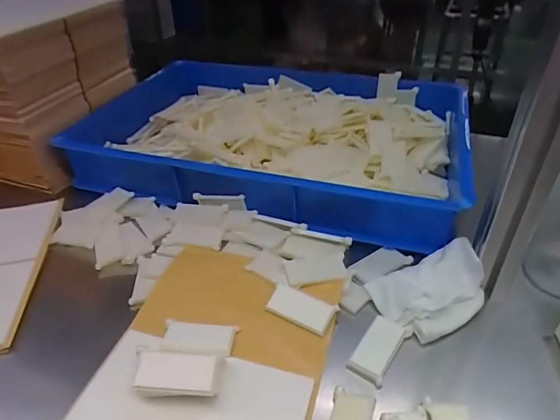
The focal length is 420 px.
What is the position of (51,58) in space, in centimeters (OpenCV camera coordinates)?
(-35.0, -23.2, 64.9)

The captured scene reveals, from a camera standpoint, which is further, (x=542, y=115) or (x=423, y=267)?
(x=423, y=267)

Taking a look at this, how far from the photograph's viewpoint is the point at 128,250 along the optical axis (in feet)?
1.81

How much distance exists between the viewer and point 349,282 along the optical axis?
1.635ft

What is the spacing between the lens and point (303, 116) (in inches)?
26.83

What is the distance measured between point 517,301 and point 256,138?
397mm

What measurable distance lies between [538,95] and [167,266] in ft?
1.41

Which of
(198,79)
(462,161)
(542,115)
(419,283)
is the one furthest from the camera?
(198,79)

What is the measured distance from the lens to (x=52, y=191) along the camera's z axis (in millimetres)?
699

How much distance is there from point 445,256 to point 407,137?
9.06 inches

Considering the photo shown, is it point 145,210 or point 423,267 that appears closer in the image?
point 423,267

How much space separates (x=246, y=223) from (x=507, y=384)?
1.230 ft

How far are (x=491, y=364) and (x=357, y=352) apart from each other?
0.653 feet

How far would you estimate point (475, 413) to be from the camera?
511mm

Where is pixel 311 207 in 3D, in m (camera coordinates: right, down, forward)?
(0.040, -0.003, 0.550)

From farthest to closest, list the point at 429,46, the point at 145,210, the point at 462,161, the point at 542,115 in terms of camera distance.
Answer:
the point at 429,46 > the point at 145,210 > the point at 462,161 > the point at 542,115

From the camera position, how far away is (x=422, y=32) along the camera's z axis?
221.9 cm

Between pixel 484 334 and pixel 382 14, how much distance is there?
6.775 feet

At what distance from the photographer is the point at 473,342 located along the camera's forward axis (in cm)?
51.4

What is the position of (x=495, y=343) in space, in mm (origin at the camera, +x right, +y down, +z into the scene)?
(257, 160, 505)

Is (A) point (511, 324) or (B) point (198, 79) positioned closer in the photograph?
(A) point (511, 324)

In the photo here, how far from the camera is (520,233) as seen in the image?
1.426 feet

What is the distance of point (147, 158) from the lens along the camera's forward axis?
1.967ft
